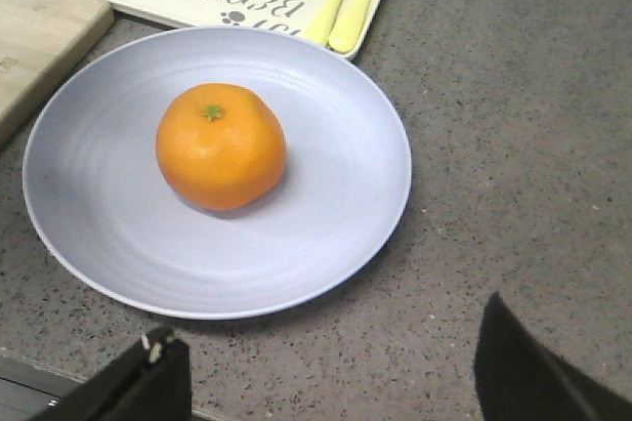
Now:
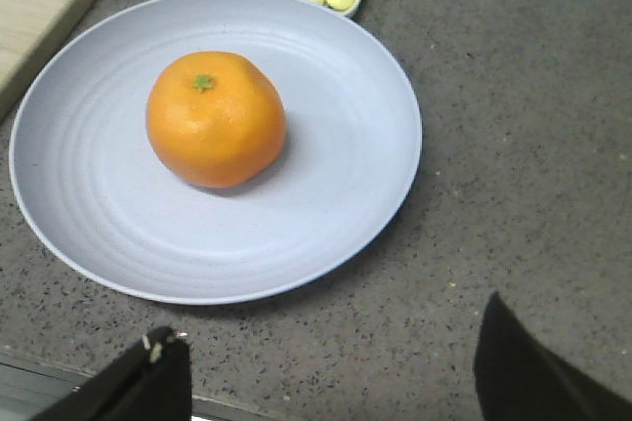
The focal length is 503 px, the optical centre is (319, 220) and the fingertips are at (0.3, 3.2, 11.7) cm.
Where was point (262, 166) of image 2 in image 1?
[262, 193]
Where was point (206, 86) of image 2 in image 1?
[215, 115]
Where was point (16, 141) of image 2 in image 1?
[30, 153]
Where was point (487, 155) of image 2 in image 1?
[470, 197]
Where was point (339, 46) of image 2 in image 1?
[339, 86]
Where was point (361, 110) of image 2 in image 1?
[356, 146]
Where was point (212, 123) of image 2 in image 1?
[219, 150]
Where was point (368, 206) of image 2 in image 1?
[358, 236]
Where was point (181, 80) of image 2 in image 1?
[193, 108]
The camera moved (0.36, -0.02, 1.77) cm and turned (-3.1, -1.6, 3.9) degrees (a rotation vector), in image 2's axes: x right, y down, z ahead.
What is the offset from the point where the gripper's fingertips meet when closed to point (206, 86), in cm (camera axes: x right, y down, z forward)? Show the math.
In image 1: (215, 115)
Lens distortion: small
With the camera's turn undone = (215, 115) rotated by (3.1, 1.6, -3.9) degrees = (220, 94)
Parallax in x = 220 - 206 = 14 px
Pixels from centre = 220 - 319 = -99 px
Depth = (focal length * move right - pixels from centre * move ahead) / parallax = (503 * 0.36 - (-99) * 1.77) / 14 = (181.08 - (-175.23)) / 14 = 356.31 / 14 = 25.5 cm
Right of the camera = (x - centre x) * depth / focal length = (206 - 319) * 25.5 / 503 = -5.7 cm
Down from the camera = (y - centre y) * depth / focal length = (86 - 220) * 25.5 / 503 = -6.8 cm
Offset = (right, down, depth) - fingertips = (-5.7, -6.8, 25.5) - (0.3, 3.2, 11.7) = (-6.0, -10.0, 13.8) cm
Between the fingers? no
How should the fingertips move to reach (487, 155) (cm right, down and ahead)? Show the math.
In image 1: (470, 197)
Lens distortion: small
With the camera's turn undone = (470, 197) rotated by (3.1, 1.6, -3.9) degrees = (483, 158)
Parallax in x = 483 - 487 = -4 px, too small to triangulate
Estimated depth: about 31.8 cm
Right of the camera = (x - centre x) * depth / focal length = (487 - 319) * 31.8 / 503 = 10.6 cm
Down from the camera = (y - centre y) * depth / focal length = (155 - 220) * 31.8 / 503 = -4.1 cm
Offset = (right, down, depth) - fingertips = (10.6, -4.1, 31.8) - (0.3, 3.2, 11.7) = (10.3, -7.3, 20.1) cm
Between the fingers? no
